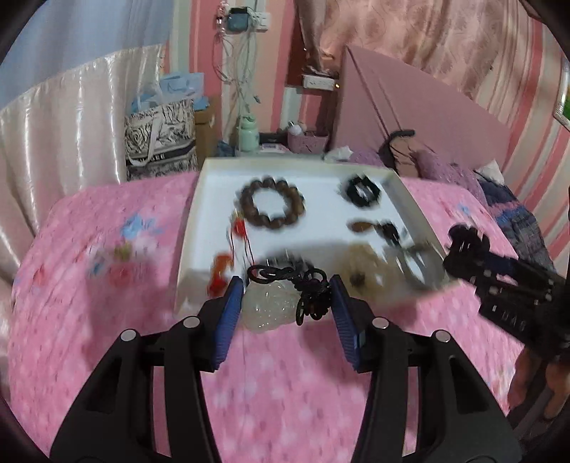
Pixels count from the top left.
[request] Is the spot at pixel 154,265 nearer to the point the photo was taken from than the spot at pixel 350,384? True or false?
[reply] False
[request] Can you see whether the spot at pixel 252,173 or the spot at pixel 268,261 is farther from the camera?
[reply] The spot at pixel 252,173
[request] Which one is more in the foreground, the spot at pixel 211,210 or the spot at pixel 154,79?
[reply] The spot at pixel 211,210
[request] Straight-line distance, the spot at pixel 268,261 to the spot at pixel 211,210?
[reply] Around 111 millimetres
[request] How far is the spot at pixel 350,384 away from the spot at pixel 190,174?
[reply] Around 364 millimetres
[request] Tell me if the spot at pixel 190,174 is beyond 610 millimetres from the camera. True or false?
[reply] False
